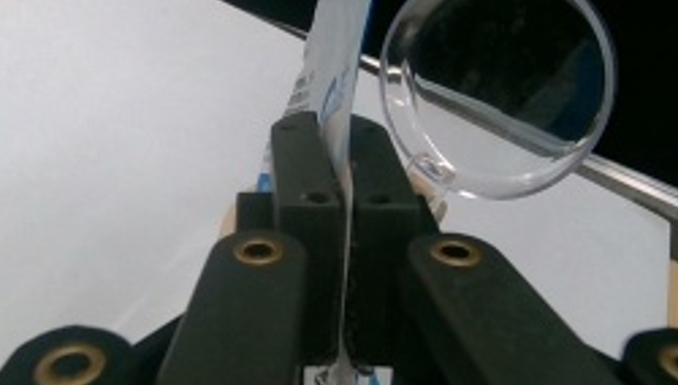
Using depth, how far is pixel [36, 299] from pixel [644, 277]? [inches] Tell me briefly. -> Somewhere around 14 in.
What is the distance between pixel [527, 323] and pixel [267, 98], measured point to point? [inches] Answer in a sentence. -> My estimate is 14 in.
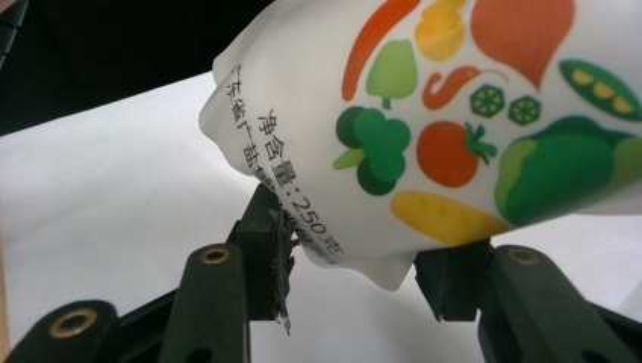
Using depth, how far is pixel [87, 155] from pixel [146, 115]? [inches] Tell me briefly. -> Somewhere around 3 in.
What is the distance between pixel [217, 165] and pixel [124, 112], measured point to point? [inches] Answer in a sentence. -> My estimate is 6 in.
